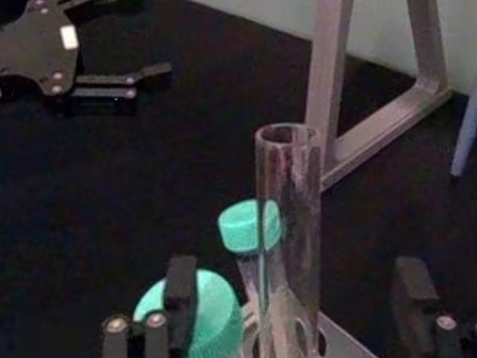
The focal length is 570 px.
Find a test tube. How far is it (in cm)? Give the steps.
Location: (289, 152)
Opposite edges: (258, 257), (319, 257)
Size in the image = 319 − 258 = 61 px
Actual size ≈ 1.5 cm
Distance from the camera = focal length × actual size ÷ size in the image = 570 × 1.5 ÷ 61 = 14.0 cm
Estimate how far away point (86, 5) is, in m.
0.389
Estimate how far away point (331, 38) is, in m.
0.370
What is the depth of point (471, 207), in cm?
38.0
